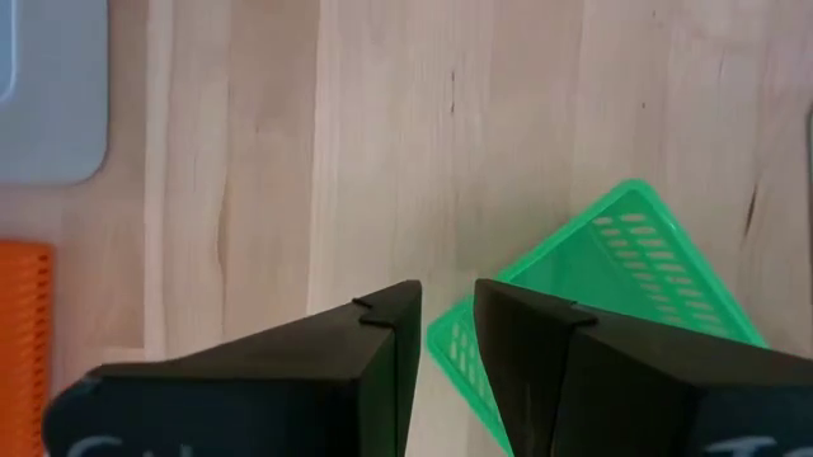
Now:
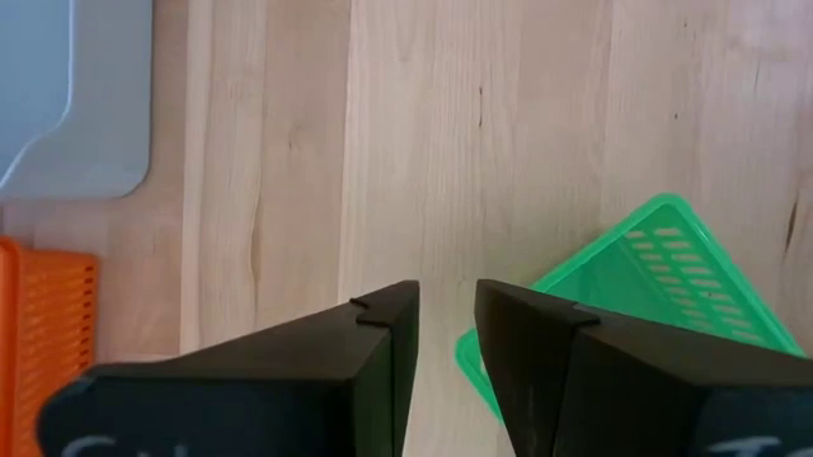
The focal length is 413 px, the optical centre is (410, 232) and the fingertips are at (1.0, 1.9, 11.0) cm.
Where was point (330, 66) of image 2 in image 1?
[299, 46]
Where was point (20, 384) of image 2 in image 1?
out of view
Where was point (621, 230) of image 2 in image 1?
[590, 216]
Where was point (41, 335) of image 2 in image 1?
out of view
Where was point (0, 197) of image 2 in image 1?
out of view
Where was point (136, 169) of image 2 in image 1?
[94, 153]
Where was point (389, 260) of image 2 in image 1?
[362, 250]
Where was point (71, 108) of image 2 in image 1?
[16, 89]
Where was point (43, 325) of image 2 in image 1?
out of view
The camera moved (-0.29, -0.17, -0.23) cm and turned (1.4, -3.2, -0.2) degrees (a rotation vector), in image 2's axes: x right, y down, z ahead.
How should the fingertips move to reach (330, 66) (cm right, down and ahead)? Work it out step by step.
In image 1: (299, 46)
Lens distortion: small
With the camera's turn undone = (299, 46) rotated by (-1.4, 3.2, 0.2) degrees = (325, 60)
Parallax in y = 60 - 66 = -6 px, too small to triangulate
Depth ~ 23.3 cm
Right of the camera = (x - centre x) * depth / focal length = (330 - 410) * 23.3 / 413 = -4.5 cm
Down from the camera = (y - centre y) * depth / focal length = (66 - 232) * 23.3 / 413 = -9.4 cm
Offset = (right, down, depth) - fingertips = (-4.5, -9.4, 23.3) - (1.0, 1.9, 11.0) = (-5.5, -11.3, 12.3) cm
Would the fingertips close on that exact spot? no
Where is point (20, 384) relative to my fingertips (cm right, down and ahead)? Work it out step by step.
In image 1: out of view, so can't triangulate
Depth ~ 18.8 cm
Right of the camera ~ -17.9 cm
Down from the camera ~ 7.0 cm
Offset = (right, down, depth) - fingertips = (-17.9, 7.0, 18.8) - (1.0, 1.9, 11.0) = (-18.9, 5.1, 7.8) cm
Would the fingertips close on that exact spot? no
